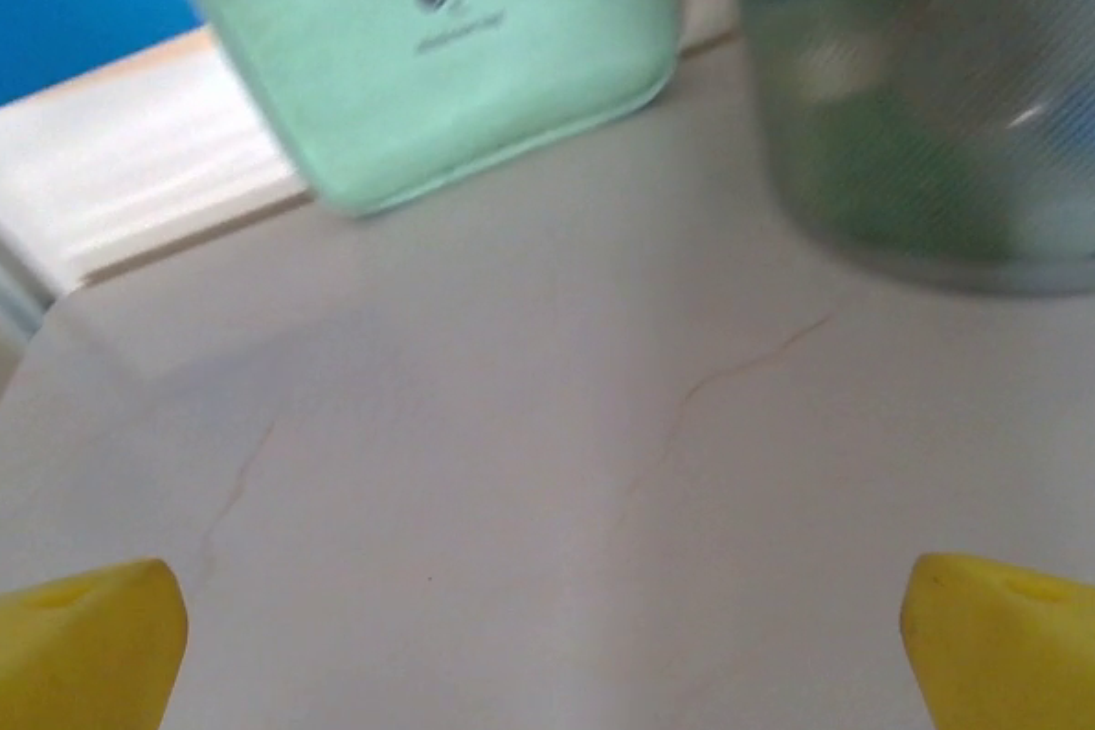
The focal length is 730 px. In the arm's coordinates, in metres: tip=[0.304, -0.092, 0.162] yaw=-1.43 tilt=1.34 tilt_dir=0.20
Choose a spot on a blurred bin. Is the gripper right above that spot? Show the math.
Blurred bin: at (932, 107)
Where the gripper would land: below the picture
Offset right in the picture ≈ 0.128 m
Offset up in the picture ≈ 0.190 m
Picture right, in the arm's axes = (cos(yaw), sin(yaw)) = (cos(-1.43), sin(-1.43)) = (0.140, -0.990)
Picture up, in the arm's axes = (-sin(yaw), cos(yaw)) = (0.990, 0.140)
Move = offset right × picture right + offset up × picture up = 0.128 × (0.140, -0.990) + 0.190 × (0.990, 0.140) = (0.206, -0.100) m
Goal = tip + move = (0.304, -0.092) + (0.206, -0.100) = (0.510, -0.192) m
Distance to move = √(0.206² + (-0.100)²) = 0.229 m
Lined up (within 0.02 m)? 0.229 ≥ 0.02, so no
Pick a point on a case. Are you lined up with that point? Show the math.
Case: at (438, 15)
Where the gripper would land: below the picture
Offset right in the picture ≈ -0.063 m
Offset up in the picture ≈ 0.380 m
Picture right, in the arm's axes = (cos(yaw), sin(yaw)) = (cos(-1.43), sin(-1.43)) = (0.140, -0.990)
Picture up, in the arm's axes = (-sin(yaw), cos(yaw)) = (0.990, 0.140)
Move = offset right × picture right + offset up × picture up = -0.063 × (0.140, -0.990) + 0.380 × (0.990, 0.140) = (0.367, 0.116) m
Goal = tip + move = (0.304, -0.092) + (0.367, 0.116) = (0.671, 0.024) m
Distance to move = √(0.367² + 0.116²) = 0.385 m
Lined up (within 0.02 m)? 0.385 ≥ 0.02, so no
